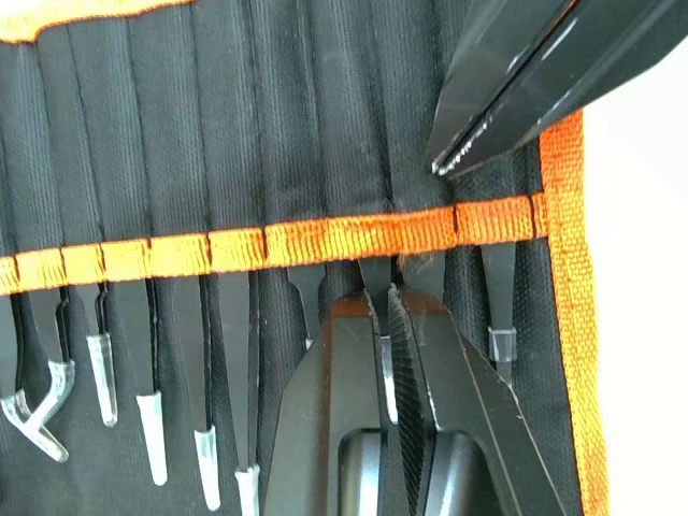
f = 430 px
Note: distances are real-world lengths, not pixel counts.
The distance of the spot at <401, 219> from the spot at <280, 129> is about 0.037m.
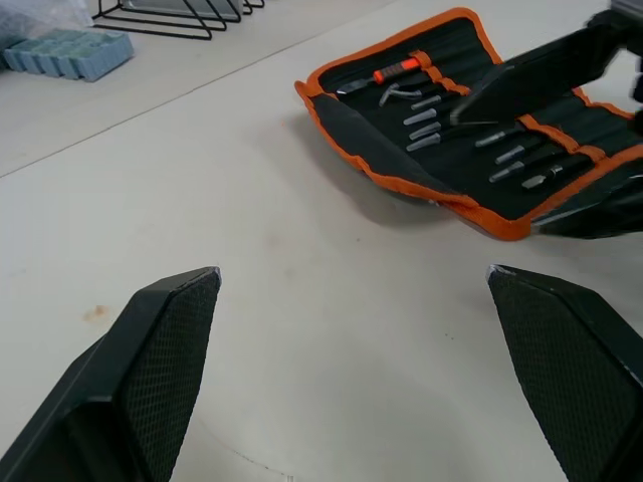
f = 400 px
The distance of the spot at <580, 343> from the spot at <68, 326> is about 0.185m.
